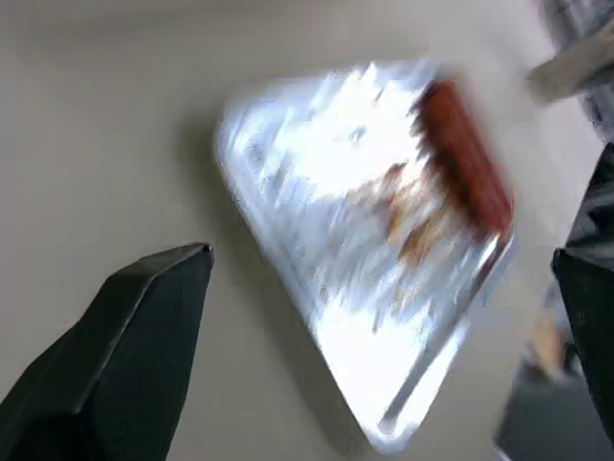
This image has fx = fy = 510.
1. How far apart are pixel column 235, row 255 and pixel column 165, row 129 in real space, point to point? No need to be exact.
I'd say 2 in.
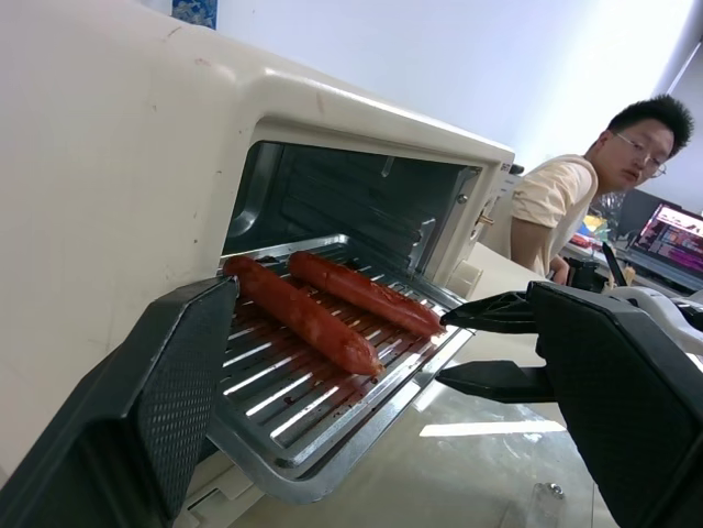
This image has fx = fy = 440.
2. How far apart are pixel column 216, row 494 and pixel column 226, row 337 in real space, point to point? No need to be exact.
I'd say 5 in.
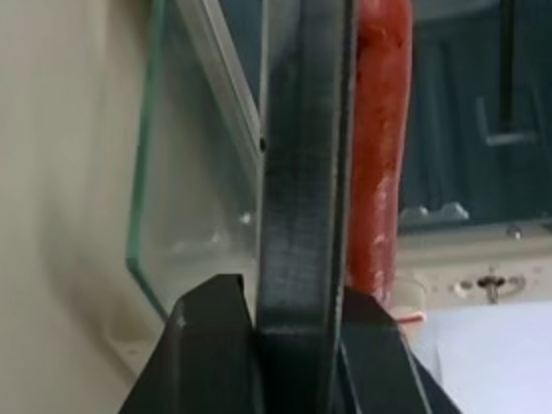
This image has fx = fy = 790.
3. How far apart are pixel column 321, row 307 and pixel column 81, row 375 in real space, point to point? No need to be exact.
I'd say 7 in.
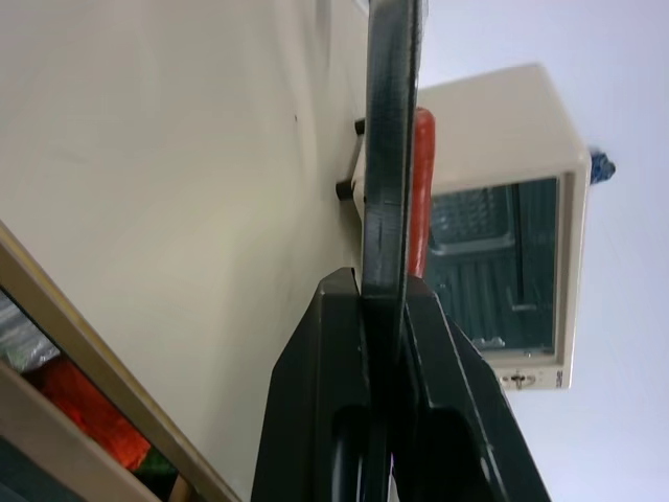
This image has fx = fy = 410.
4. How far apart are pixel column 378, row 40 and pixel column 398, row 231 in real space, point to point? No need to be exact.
I'd say 1 in.
